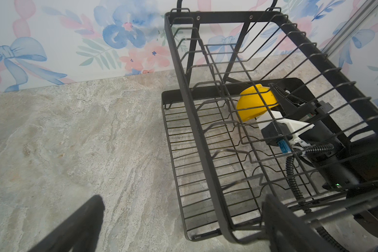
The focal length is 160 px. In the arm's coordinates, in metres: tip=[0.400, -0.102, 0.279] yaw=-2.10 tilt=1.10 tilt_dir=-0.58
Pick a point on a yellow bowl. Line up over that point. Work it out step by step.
Yellow bowl: at (252, 106)
Going straight down, the gripper lands at: (167, 228)
Gap right in the picture: about 0.167 m
Gap up in the picture: about 0.194 m
Picture right, in the arm's axes = (cos(yaw), sin(yaw)) = (cos(-2.10), sin(-2.10)) = (-0.505, -0.863)
Picture up, in the arm's axes = (-sin(yaw), cos(yaw)) = (0.863, -0.505)
Move = gap right * picture right + gap up * picture up = 0.167 * (-0.505, -0.863) + 0.194 * (0.863, -0.505) = (0.083, -0.242) m
Target = tip + move = (0.400, -0.102) + (0.083, -0.242) = (0.483, -0.344) m
Length of the move = sqrt(0.083^2 + (-0.242)^2) = 0.256 m
Lined up before the move (within 0.02 m)? 0.256 >= 0.02, so no
